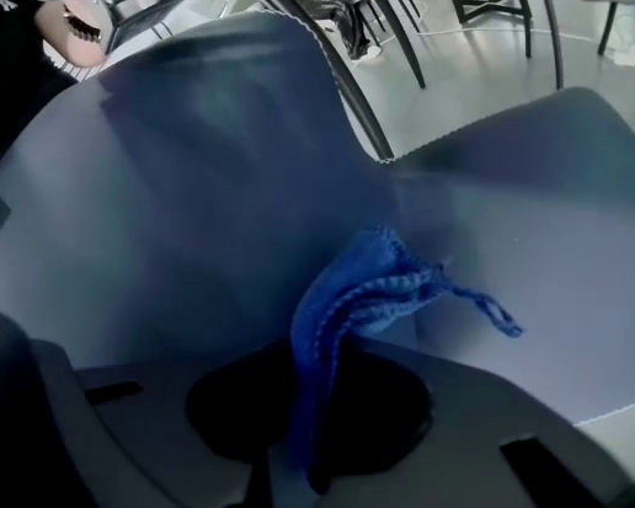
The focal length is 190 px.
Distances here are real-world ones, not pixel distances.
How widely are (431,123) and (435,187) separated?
2.413ft

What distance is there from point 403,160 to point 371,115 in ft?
0.764

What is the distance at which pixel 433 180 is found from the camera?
21.4 centimetres

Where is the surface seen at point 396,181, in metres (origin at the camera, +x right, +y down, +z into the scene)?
(0.119, -0.108, 0.252)

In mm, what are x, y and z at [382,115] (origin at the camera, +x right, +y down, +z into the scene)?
(352, -756, 830)

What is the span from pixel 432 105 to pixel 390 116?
0.222 meters

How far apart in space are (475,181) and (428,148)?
8.8cm

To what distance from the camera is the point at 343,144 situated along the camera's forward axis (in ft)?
0.650

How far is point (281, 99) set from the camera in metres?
0.143

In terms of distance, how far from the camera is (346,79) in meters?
0.297

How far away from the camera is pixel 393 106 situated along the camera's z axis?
2.584 feet

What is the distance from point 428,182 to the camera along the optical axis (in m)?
0.219

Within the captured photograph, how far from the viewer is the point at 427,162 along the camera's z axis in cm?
22.3

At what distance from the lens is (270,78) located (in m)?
0.130

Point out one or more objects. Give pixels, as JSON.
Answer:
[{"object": "blue cloth", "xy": [357, 284]}]
